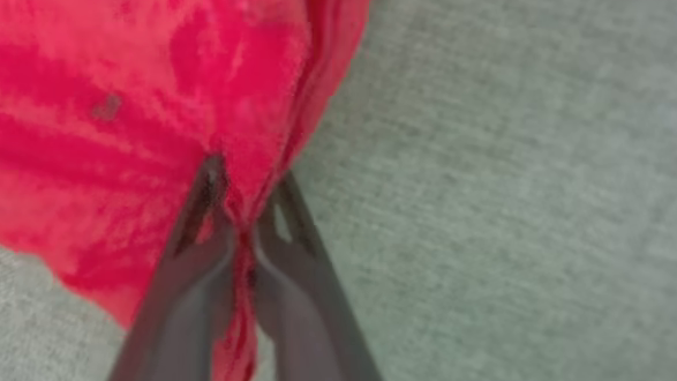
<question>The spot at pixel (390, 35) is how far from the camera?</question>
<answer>about 9.4 centimetres</answer>
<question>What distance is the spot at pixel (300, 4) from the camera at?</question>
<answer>about 8.6 centimetres</answer>
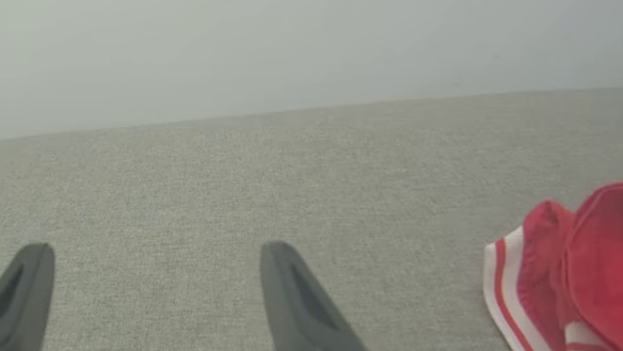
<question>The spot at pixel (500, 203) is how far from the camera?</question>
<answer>about 32.7 centimetres</answer>
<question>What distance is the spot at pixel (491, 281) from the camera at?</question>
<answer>about 26.4 centimetres</answer>
